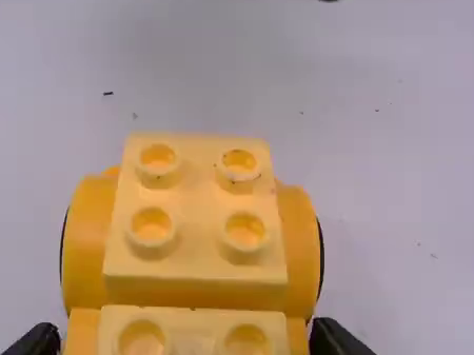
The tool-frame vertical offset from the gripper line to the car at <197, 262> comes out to 3 cm up.
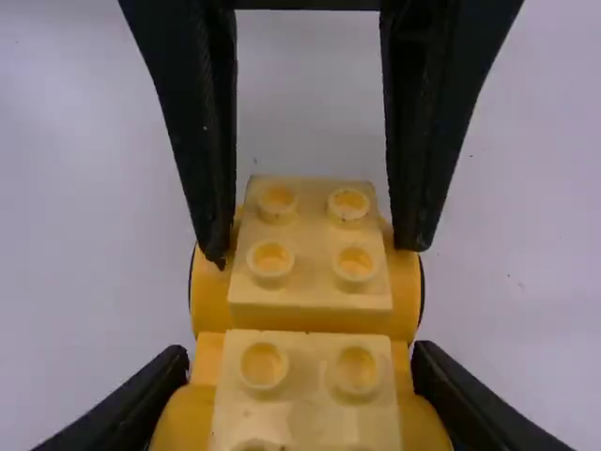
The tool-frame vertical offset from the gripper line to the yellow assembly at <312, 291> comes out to 3 cm up.
